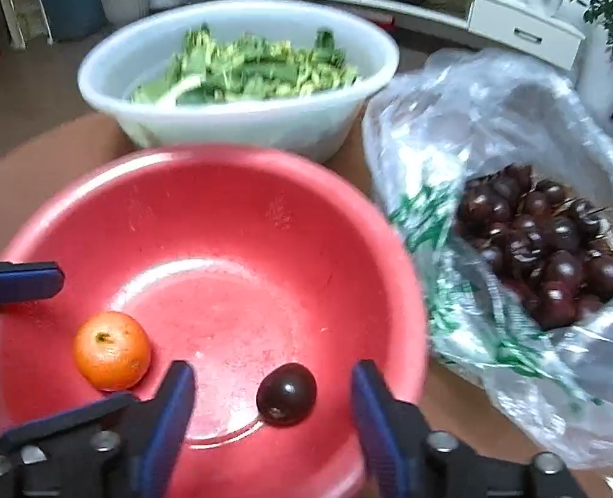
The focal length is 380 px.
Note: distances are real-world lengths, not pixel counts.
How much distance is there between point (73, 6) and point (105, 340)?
2.38 m

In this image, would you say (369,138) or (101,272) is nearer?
(101,272)

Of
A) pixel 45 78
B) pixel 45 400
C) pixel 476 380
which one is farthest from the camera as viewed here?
pixel 45 78

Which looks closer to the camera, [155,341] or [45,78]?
[155,341]

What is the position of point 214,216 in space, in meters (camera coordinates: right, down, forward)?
(-0.052, -0.019, 0.211)

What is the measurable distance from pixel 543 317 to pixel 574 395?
0.165ft

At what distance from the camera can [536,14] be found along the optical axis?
3.863 feet

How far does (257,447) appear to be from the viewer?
15.2 centimetres

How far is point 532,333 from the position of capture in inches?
5.55

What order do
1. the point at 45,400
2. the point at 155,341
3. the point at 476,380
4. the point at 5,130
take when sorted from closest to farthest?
the point at 45,400, the point at 476,380, the point at 155,341, the point at 5,130

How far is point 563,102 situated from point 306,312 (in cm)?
19.3

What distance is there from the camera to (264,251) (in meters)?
0.21

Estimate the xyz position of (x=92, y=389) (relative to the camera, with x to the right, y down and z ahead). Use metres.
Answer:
(-0.106, 0.070, 0.158)

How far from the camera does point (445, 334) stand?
15.8cm

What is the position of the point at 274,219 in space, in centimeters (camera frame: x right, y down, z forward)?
(-1.7, -1.6, 20.5)

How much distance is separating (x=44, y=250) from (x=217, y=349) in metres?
0.10

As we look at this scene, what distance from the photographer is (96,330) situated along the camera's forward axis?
0.15 m

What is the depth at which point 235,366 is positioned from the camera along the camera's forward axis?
0.18m

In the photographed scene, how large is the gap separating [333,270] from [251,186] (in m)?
0.06

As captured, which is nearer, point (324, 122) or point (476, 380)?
point (476, 380)

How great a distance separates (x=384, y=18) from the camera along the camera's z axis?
1565 millimetres

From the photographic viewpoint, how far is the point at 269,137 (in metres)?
0.21

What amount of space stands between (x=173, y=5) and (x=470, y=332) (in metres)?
2.38
